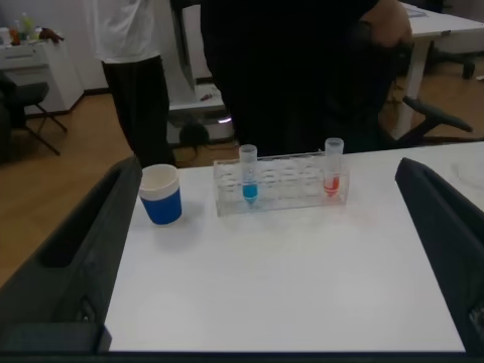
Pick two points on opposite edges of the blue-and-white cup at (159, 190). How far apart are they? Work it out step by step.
Physical span ≈ 10.6 cm
Edges: (156, 164), (163, 223)
Span in pixels = √((163 - 156)² + (223 - 164)²) = 59 px
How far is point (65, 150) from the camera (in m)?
2.350
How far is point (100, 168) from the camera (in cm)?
211.3
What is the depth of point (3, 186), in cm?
202.5
